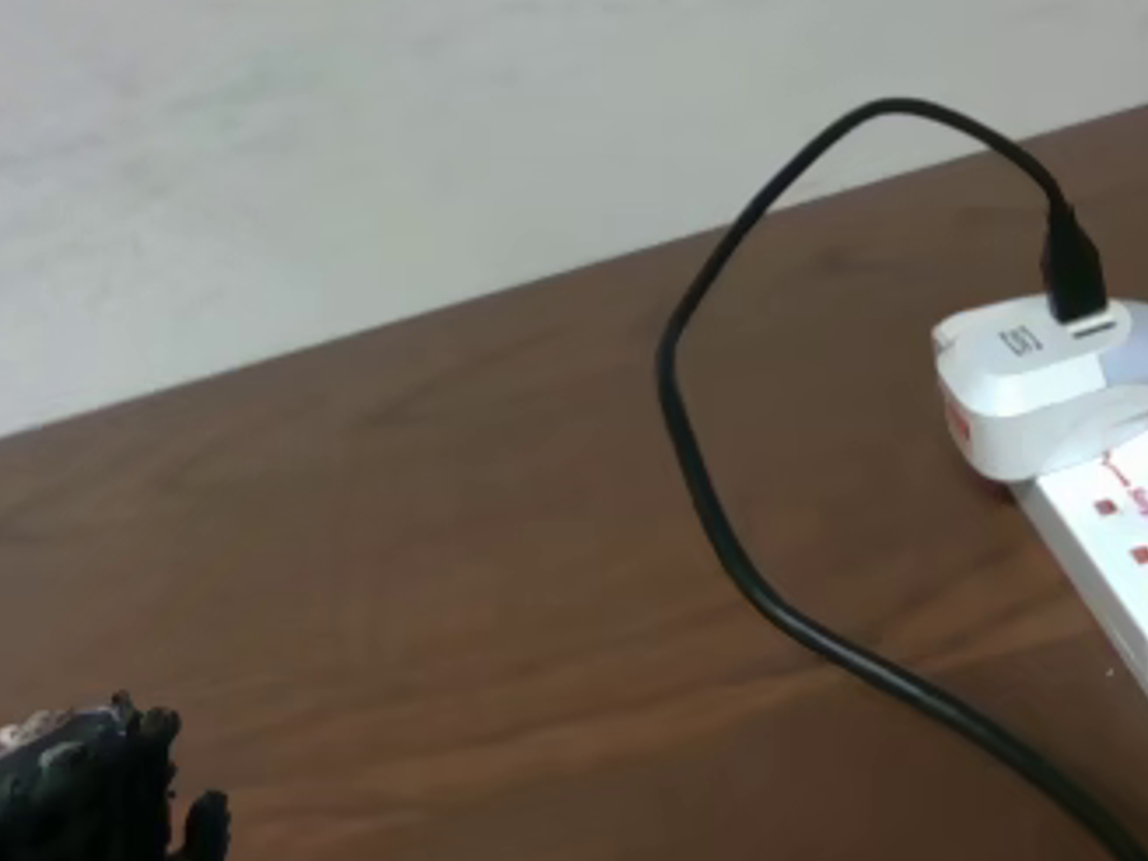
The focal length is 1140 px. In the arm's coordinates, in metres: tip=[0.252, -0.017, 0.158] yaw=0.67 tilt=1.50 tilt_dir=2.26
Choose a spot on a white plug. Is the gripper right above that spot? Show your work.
White plug: at (1051, 386)
Where the gripper would land: below the picture
Gap right in the picture ≈ 0.076 m
Gap up in the picture ≈ 0.225 m
Picture right, in the arm's axes = (cos(yaw), sin(yaw)) = (cos(0.67), sin(0.67)) = (0.784, 0.621)
Picture up, in the arm's axes = (-sin(yaw), cos(yaw)) = (-0.621, 0.784)
Move = gap right · picture right + gap up · picture up = 0.076 · (0.784, 0.621) + 0.225 · (-0.621, 0.784) = (-0.080, 0.224) m
Goal = tip + move = (0.252, -0.017) + (-0.080, 0.224) = (0.172, 0.207) m
Length of the move = √((-0.080)² + 0.224²) = 0.238 m
Lined up (within 0.02 m)? 0.238 ≥ 0.02, so no
